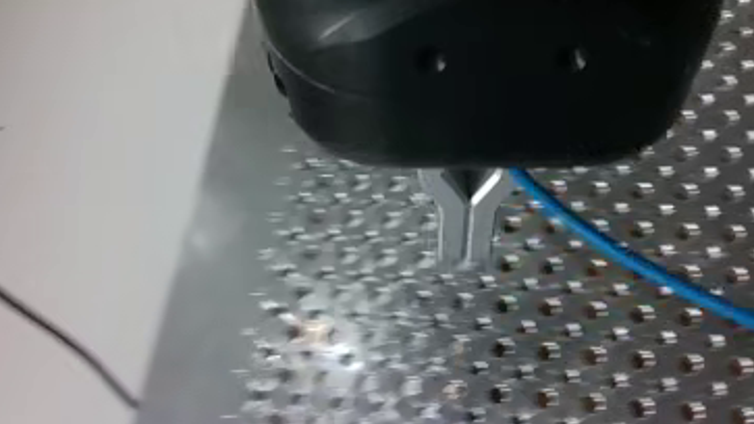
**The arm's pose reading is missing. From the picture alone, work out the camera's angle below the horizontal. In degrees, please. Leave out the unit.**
63

